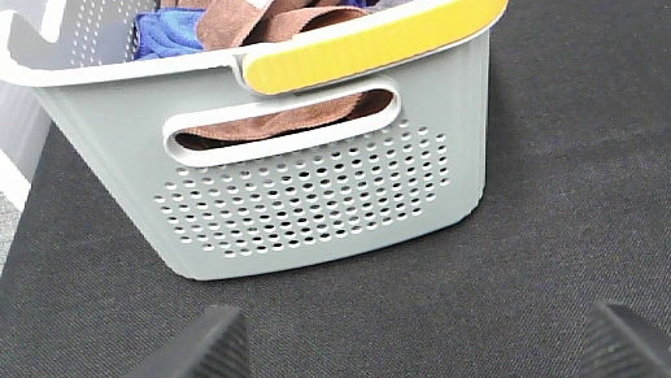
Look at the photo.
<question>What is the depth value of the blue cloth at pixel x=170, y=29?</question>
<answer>49.5 centimeters</answer>
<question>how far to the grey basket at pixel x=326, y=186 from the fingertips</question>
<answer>26.8 centimeters</answer>
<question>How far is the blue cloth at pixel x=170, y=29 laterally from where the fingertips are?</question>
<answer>18.0 centimeters left</answer>
